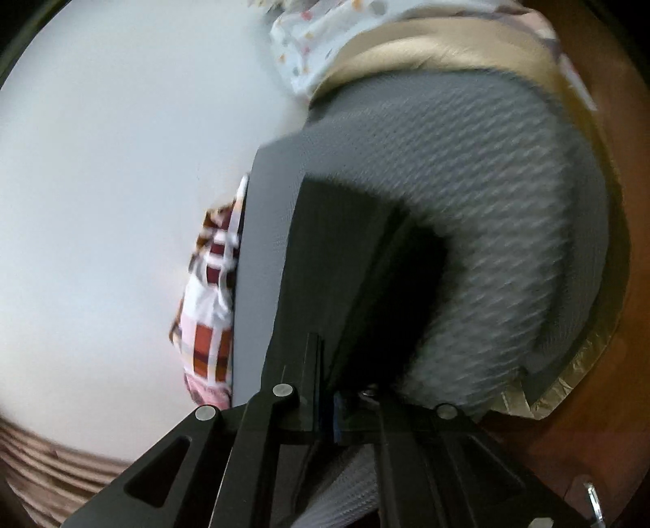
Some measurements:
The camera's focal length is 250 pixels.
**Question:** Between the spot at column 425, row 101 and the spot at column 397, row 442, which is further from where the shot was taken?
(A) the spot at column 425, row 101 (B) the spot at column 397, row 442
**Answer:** (A) the spot at column 425, row 101

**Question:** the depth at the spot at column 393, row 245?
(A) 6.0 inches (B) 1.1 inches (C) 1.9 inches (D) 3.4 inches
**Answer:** (D) 3.4 inches

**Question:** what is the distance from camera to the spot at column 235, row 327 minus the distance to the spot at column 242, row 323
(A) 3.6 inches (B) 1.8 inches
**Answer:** (A) 3.6 inches

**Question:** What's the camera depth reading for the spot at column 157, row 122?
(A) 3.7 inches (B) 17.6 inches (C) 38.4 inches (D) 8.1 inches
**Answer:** (B) 17.6 inches

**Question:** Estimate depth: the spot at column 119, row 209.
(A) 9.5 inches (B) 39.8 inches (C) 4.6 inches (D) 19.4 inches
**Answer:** (D) 19.4 inches

